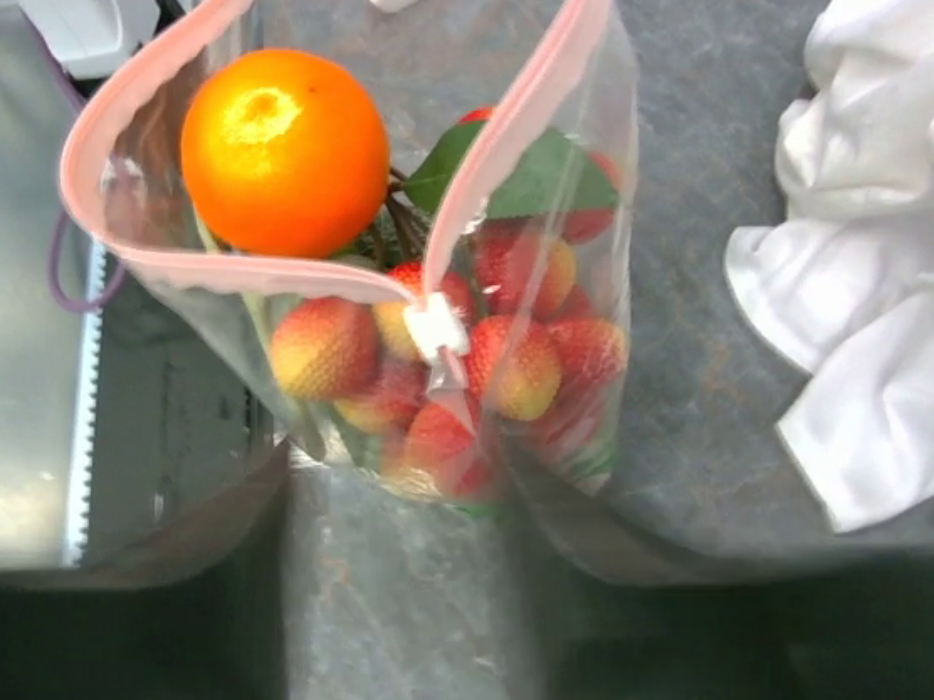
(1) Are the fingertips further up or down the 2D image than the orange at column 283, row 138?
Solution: down
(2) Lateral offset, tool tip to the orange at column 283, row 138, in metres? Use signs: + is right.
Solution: -0.039
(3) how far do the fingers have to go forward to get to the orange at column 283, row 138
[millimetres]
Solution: 110
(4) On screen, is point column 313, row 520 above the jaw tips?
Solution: no
